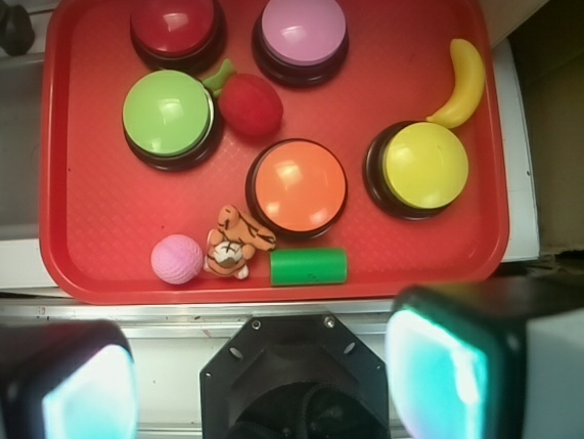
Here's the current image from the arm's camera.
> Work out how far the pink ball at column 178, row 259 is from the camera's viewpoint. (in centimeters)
The camera sees the pink ball at column 178, row 259 at a depth of 25.7 cm.
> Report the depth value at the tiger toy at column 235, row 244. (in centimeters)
Along the camera's viewing axis, the tiger toy at column 235, row 244 is 26.9 cm out.
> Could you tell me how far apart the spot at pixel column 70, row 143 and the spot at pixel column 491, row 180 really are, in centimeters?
Between the spot at pixel column 70, row 143 and the spot at pixel column 491, row 180, the distance is 38.5 cm.
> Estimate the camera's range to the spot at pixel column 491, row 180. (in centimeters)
The camera sees the spot at pixel column 491, row 180 at a depth of 30.8 cm.
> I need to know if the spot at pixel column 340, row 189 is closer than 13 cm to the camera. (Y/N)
N
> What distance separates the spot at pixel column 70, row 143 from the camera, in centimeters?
The camera's distance to the spot at pixel column 70, row 143 comes out to 28.9 cm.
